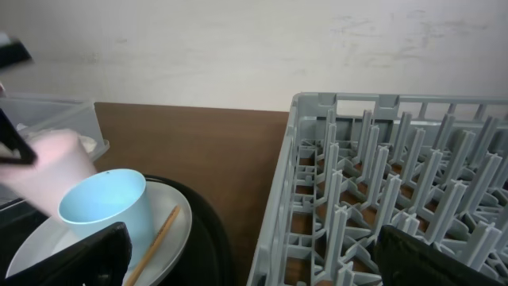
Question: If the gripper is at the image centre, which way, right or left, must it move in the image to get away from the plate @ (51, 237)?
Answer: right

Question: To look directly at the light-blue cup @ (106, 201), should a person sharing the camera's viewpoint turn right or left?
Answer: left

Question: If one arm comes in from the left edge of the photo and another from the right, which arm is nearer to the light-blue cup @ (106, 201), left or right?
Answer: left

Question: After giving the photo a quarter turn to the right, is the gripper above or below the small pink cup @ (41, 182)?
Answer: below

